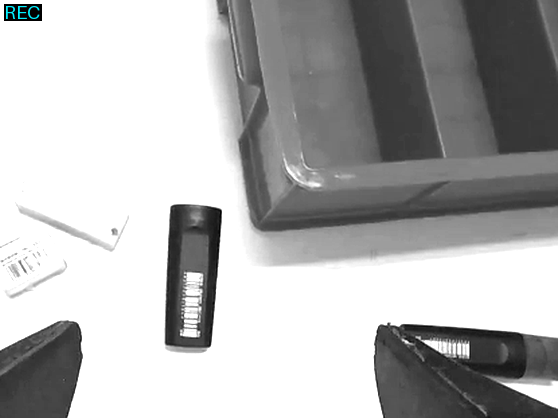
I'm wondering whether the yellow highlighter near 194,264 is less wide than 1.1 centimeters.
No

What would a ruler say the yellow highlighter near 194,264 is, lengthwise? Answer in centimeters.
around 10.5 centimeters

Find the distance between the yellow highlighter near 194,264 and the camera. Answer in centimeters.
Roughly 26.9 centimeters from the viewpoint.

